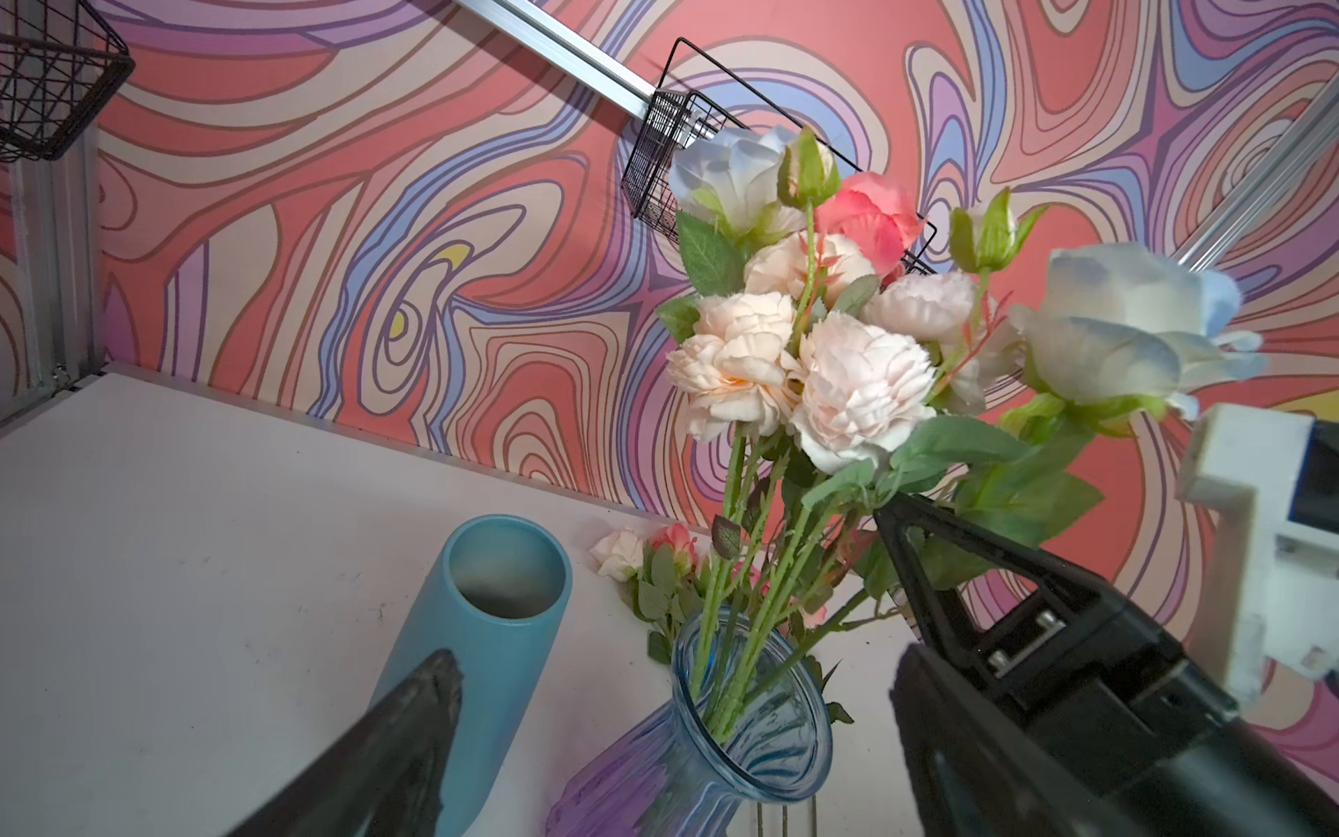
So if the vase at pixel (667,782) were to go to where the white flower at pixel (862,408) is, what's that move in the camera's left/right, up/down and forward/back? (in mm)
right: 79 mm, up: 199 mm, back: 78 mm
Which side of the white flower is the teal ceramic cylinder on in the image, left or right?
left
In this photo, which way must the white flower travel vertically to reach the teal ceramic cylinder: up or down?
down
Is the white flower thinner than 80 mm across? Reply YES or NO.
YES
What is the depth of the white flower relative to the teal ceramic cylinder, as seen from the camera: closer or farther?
closer
